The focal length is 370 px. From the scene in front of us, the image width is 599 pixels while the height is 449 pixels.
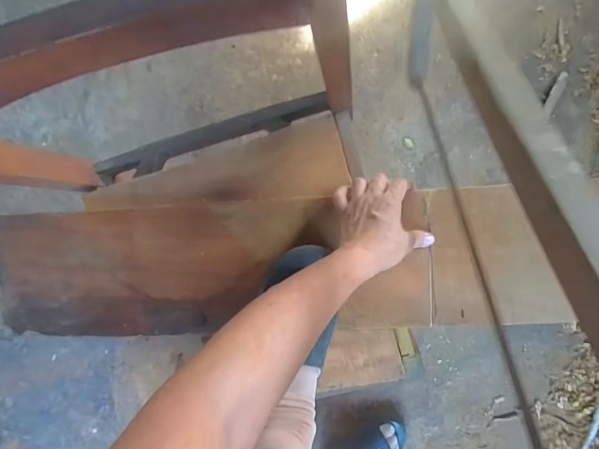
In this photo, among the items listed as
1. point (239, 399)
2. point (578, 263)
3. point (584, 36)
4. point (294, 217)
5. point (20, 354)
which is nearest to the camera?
point (578, 263)

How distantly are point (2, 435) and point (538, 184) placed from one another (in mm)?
1569

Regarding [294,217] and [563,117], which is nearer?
[294,217]

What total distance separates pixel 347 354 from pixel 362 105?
622 millimetres

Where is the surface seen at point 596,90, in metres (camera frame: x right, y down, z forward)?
(0.690, -0.311, 0.811)

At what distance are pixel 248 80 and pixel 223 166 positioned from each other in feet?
1.708

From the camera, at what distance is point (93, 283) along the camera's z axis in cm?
52.0

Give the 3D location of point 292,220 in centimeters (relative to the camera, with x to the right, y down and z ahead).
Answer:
(-0.8, -0.6, 47.0)

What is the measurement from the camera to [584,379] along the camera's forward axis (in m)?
0.852

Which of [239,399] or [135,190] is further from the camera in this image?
[135,190]

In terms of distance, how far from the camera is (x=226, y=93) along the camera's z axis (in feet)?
3.135

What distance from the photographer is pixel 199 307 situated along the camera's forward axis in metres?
0.513

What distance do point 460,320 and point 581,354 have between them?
644 mm

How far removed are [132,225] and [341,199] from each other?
11.06 inches

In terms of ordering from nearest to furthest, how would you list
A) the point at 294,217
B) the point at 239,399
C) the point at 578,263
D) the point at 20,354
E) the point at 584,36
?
the point at 578,263 → the point at 239,399 → the point at 294,217 → the point at 584,36 → the point at 20,354

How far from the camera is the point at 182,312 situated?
1.710 ft

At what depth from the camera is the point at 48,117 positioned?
1.037m

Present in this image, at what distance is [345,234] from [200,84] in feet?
2.380

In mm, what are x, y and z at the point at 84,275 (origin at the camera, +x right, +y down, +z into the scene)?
(-288, 69, 521)

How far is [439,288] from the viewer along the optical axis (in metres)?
0.461

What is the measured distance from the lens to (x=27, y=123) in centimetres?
112.7

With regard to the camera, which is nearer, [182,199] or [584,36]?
[182,199]

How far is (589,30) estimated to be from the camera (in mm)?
809
